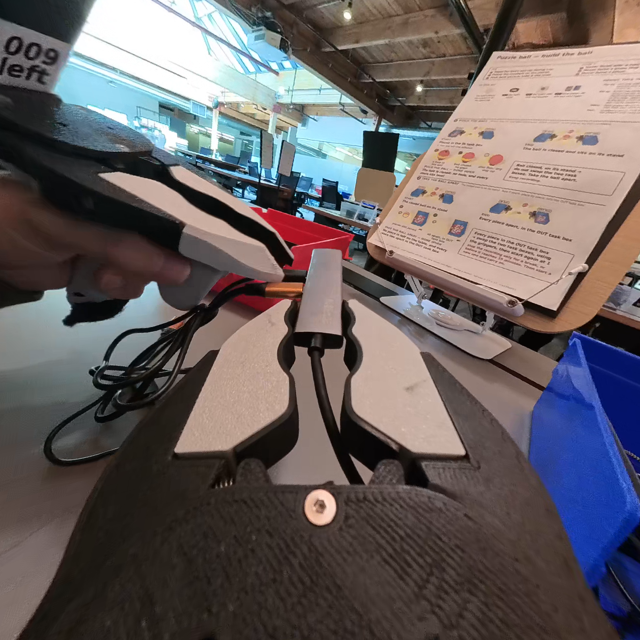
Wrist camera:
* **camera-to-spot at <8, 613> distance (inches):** 4
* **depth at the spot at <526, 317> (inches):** 14
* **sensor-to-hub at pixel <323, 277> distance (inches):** 6
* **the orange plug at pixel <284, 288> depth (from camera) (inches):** 6
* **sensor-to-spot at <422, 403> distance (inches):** 3
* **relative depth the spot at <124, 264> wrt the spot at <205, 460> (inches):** 3
